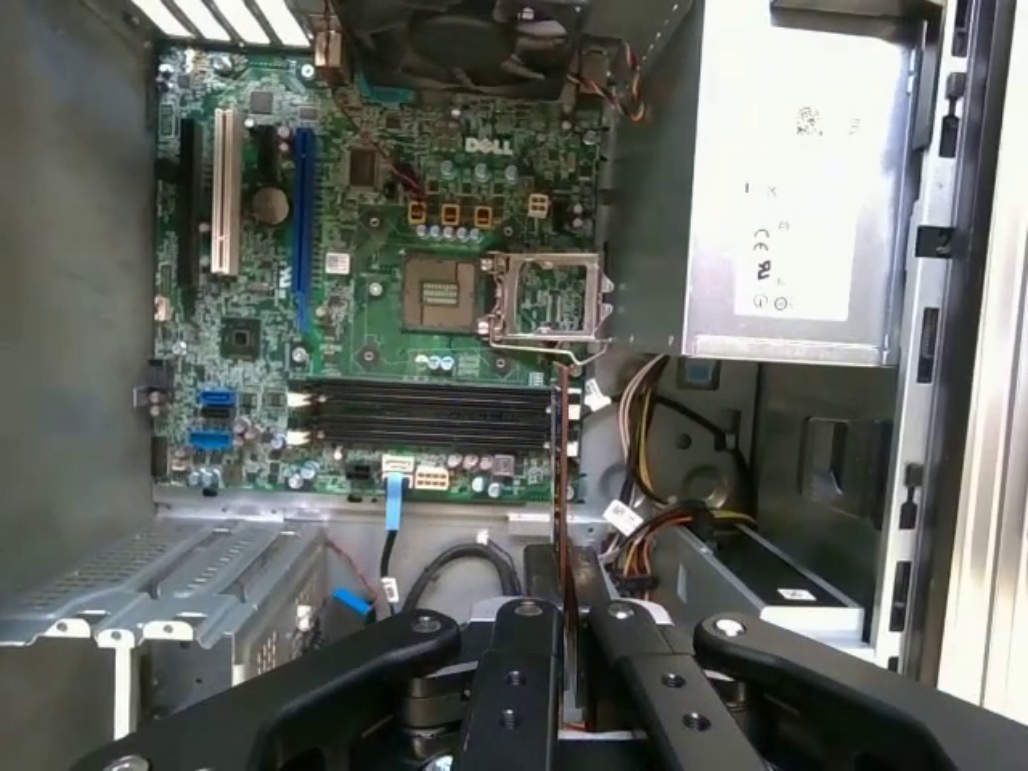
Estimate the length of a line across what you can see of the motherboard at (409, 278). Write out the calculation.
Actual size ≈ 24.6 cm
Edge pixels: (155, 269), (597, 285)
Size in pixels = √((597 - 155)² + (285 - 269)²) = 442 px
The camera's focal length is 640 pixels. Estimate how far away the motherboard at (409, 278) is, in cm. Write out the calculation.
Distance = focal length · actual size / size in pixels = 640 · 24.6 / 442 = 35.6 cm
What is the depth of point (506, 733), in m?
0.077
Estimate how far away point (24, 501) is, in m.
0.260
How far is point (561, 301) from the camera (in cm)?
36.7
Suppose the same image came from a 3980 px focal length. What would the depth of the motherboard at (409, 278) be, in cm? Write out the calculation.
Distance = focal length · actual size / size in pixels = 3980 · 24.6 / 442 = 221.5 cm
